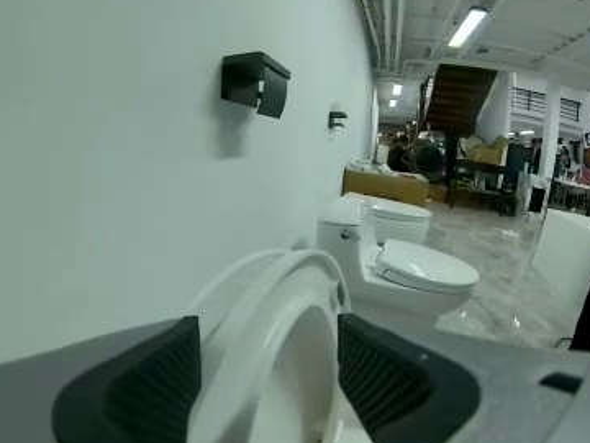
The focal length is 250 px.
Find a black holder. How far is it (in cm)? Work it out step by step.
Pixel: (258, 84)
Edge pixels: (247, 106), (261, 52)
Size in the image = sqrt((261 - 247)**2 + (106 - 52)**2) = 56 px
Actual size ~ 11.9 cm
Depth = focal length * actual size / size in the image = 250 * 11.9 / 56 = 53.1 cm
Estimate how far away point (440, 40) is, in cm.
276.9
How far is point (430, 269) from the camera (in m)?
0.906
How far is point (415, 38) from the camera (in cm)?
299.5
